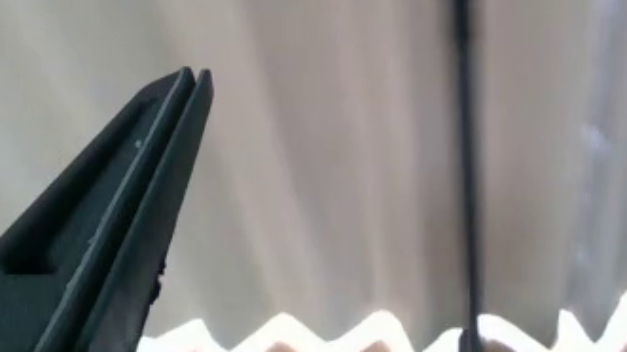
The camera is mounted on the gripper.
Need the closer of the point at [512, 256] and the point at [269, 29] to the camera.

the point at [269, 29]

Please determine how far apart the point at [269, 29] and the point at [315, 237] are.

~14.9 inches

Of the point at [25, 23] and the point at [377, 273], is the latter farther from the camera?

yep

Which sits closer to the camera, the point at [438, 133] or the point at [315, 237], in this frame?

the point at [438, 133]

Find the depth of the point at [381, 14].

~27.2 inches

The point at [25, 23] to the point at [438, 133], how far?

~20.5 inches

